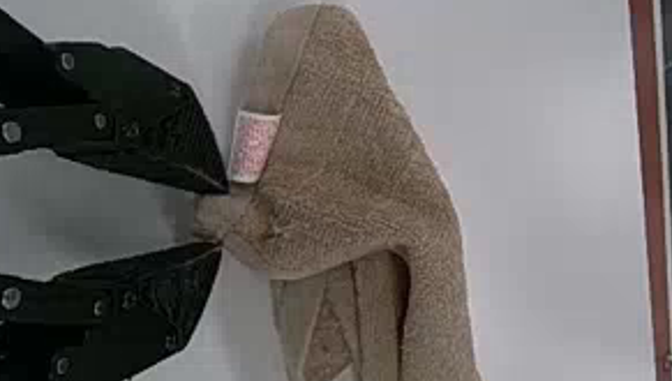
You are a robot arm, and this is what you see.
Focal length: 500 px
(1) Is the surface at (506, 257) set back farther from the camera than the surface at (590, 349)? Return a boolean.
Solution: False
(2) Need the closer of the surface at (548, 342) and the surface at (266, 338) to the camera.
Solution: The surface at (266, 338) sits closer.
(3) Depth reading at the surface at (580, 356)? In inches, please. A rough figure will do.
Solution: Around 16 inches.
(4) Depth check: which is nearer the camera, the surface at (599, 289) or the surface at (656, 250)?
Solution: The surface at (599, 289) is closer to the camera.
(5) What's the as-the-crow-flies distance from the surface at (506, 257) to the surface at (599, 289)? In inches, please. A rough figure will do.
Solution: 6 inches
